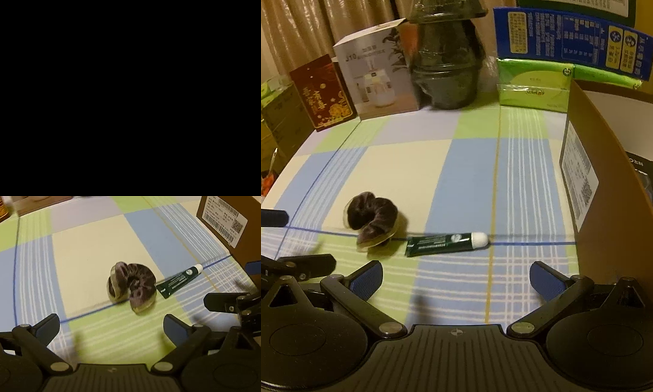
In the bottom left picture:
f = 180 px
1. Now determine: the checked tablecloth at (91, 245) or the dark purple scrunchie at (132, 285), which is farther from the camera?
checked tablecloth
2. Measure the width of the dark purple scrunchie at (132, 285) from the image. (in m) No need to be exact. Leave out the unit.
0.06
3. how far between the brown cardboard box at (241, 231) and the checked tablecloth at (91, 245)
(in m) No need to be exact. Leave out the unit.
0.26
